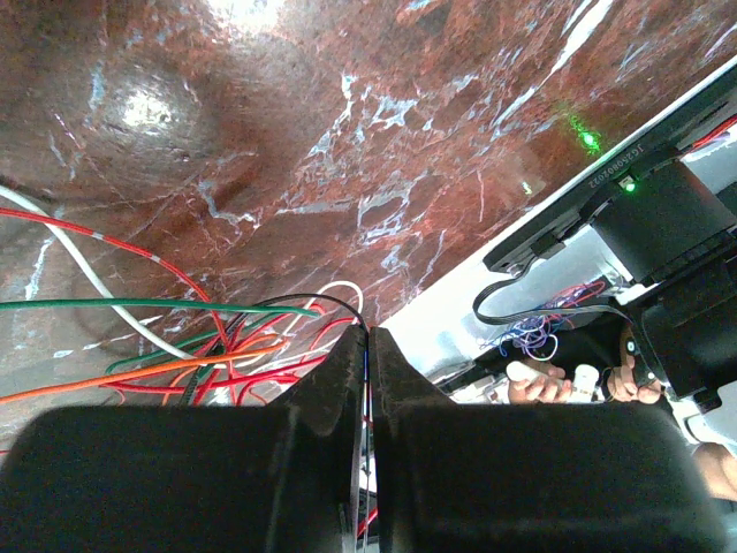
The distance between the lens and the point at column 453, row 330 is 49.6 cm.
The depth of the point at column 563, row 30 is 14.3 cm.
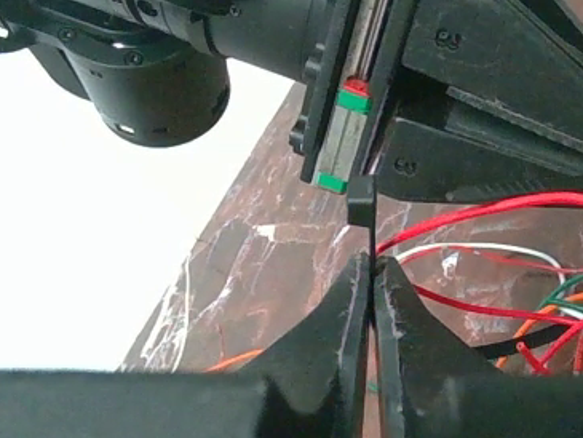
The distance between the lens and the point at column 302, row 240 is 42.5 cm.
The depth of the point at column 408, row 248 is 31.4 cm.
